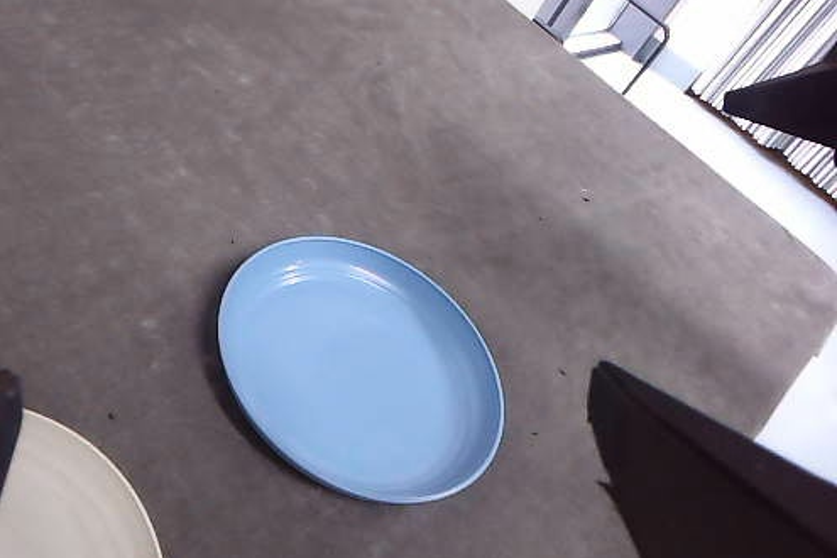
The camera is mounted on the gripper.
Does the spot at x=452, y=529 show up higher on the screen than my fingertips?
No
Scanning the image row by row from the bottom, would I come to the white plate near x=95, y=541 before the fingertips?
Yes
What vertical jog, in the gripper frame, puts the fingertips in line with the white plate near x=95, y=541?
Down 21.0 centimetres
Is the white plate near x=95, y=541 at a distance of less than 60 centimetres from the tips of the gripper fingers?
Yes
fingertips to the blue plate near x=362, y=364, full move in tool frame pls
Right 3.5 centimetres, down 20.8 centimetres, forward 33.5 centimetres
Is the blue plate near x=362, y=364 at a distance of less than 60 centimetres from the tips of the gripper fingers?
Yes
